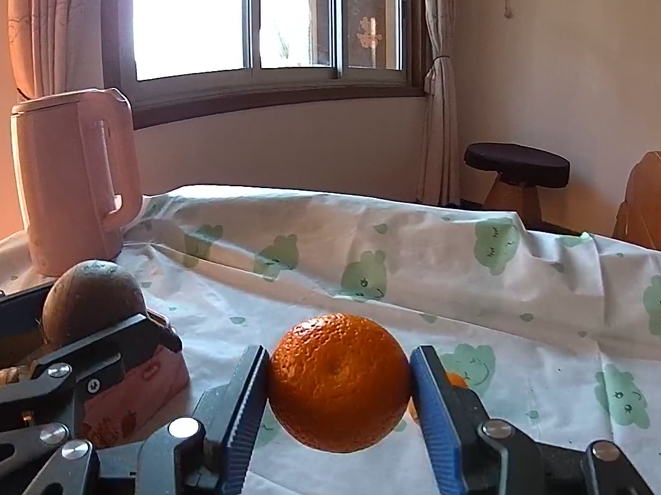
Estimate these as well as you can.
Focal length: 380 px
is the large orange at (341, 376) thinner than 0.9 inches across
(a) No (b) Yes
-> (a) No
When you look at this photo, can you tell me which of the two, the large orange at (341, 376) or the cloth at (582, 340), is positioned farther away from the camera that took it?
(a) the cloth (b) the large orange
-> (a) the cloth
